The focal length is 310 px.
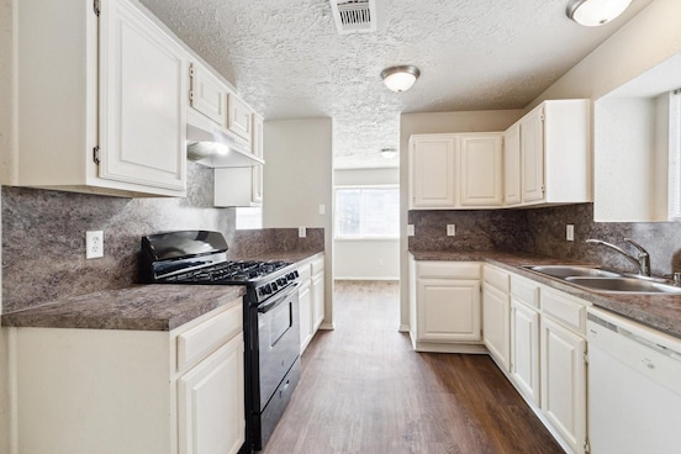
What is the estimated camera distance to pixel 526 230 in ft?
10.4

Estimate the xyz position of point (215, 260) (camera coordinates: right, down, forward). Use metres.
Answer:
(-0.96, 0.26, 2.38)

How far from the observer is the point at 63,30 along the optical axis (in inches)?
42.5

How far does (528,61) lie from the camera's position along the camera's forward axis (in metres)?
2.25

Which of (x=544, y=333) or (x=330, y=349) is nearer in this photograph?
(x=544, y=333)

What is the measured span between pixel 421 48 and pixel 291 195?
210 centimetres

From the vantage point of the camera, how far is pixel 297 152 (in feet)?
11.9

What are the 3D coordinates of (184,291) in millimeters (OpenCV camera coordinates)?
(-736, 305, 1470)

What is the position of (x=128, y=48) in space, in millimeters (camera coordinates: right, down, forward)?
(-830, -702, 1202)

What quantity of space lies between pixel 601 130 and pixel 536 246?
1268 millimetres

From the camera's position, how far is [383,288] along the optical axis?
5.84 m

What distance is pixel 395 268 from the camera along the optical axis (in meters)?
6.53

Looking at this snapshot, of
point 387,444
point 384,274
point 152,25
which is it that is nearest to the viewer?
point 152,25

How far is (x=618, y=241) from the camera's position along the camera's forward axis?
1969mm

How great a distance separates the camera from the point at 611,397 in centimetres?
122

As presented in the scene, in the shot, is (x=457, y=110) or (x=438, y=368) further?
(x=457, y=110)

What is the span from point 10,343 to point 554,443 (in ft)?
8.36

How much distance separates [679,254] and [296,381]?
2.43 meters

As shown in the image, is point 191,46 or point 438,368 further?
point 438,368

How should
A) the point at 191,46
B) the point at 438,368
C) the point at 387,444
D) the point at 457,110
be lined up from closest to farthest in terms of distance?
the point at 387,444 < the point at 191,46 < the point at 438,368 < the point at 457,110

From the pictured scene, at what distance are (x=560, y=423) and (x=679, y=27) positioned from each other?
2071 millimetres

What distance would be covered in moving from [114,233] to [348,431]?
1.70 m

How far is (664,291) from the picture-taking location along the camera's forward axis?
149 cm
